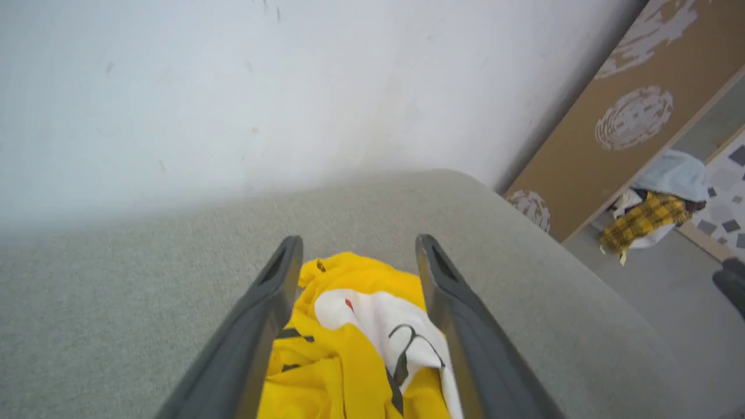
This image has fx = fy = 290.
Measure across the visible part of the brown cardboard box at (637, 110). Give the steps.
Actual span ≈ 24.5 cm
Edge pixels: (594, 78), (675, 139)
Span in the image = √((675 - 594)² + (139 - 78)²) = 101 px
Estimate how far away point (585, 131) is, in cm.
79.7
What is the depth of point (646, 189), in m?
1.089
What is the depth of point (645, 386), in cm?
31.9
